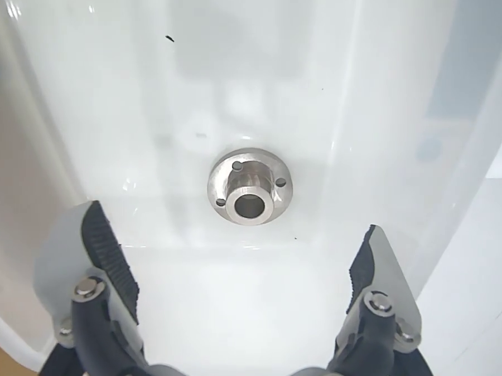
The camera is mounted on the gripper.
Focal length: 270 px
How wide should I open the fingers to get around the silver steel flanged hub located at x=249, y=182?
Maybe 6 centimeters.

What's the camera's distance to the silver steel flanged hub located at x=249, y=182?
Depth: 16 centimeters.

